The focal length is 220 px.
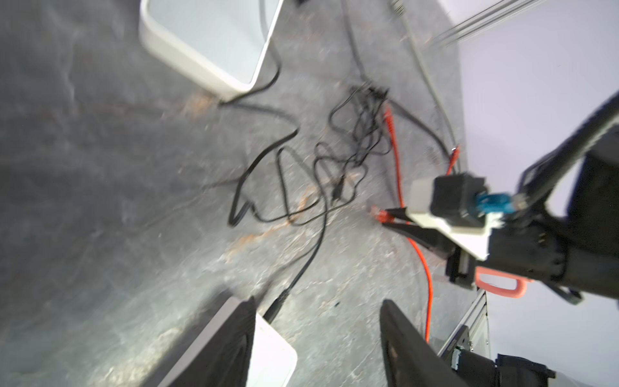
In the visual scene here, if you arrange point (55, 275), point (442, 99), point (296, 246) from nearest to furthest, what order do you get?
1. point (55, 275)
2. point (296, 246)
3. point (442, 99)

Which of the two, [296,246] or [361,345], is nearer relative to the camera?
[296,246]

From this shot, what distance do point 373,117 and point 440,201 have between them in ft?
0.565

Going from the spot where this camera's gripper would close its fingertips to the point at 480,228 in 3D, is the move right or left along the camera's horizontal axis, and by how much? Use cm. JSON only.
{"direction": "right", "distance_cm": 12.0}

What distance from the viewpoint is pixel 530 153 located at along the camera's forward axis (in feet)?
1.870

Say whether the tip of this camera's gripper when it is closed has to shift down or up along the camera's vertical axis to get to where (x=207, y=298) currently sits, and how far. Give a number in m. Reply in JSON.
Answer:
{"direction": "down", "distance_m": 0.018}

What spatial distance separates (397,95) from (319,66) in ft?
0.580

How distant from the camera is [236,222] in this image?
166mm

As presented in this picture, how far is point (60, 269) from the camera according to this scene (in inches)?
4.22

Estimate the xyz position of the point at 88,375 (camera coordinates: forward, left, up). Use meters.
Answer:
(0.111, 0.115, -0.089)

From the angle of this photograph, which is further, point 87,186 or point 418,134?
point 418,134

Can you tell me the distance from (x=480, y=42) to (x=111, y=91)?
2.840ft

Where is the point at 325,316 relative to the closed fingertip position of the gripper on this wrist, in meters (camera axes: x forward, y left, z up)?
(0.127, -0.013, -0.069)

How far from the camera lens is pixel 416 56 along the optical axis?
16.23 inches

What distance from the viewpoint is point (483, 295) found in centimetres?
64.4

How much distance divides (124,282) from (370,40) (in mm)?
361

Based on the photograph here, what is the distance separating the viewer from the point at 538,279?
19.1 centimetres

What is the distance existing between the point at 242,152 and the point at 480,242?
20.8 centimetres

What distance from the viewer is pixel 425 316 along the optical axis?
1.222 feet

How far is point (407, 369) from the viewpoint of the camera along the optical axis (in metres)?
0.067

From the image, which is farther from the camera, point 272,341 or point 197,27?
point 272,341

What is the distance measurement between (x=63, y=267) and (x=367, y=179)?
264 millimetres

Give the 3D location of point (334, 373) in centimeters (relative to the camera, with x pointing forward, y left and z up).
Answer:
(22.4, -2.1, -17.7)

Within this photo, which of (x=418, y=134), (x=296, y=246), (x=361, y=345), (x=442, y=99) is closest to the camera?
(x=296, y=246)

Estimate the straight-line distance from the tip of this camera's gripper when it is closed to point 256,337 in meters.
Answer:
0.081

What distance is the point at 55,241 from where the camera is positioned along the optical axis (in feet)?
0.350

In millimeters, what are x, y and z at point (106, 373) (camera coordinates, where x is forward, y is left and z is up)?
(115, 110, -91)
